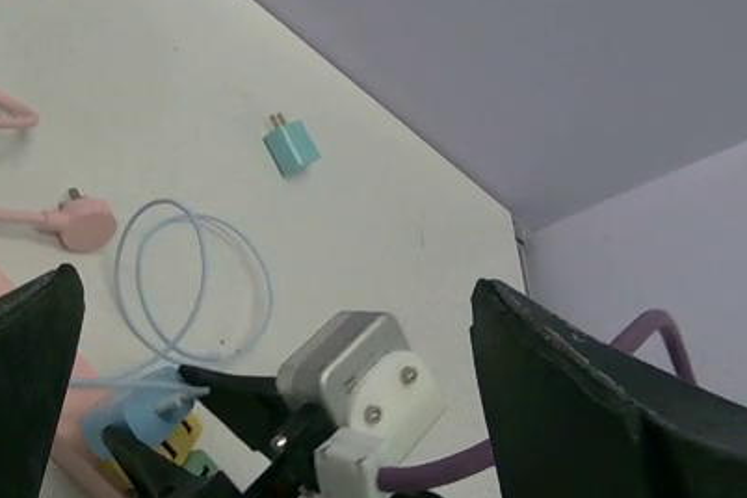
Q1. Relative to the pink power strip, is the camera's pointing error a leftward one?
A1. no

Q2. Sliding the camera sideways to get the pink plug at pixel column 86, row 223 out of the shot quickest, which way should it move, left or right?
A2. right

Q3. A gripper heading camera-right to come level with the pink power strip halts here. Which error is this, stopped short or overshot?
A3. overshot

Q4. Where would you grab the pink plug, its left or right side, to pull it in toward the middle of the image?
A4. right

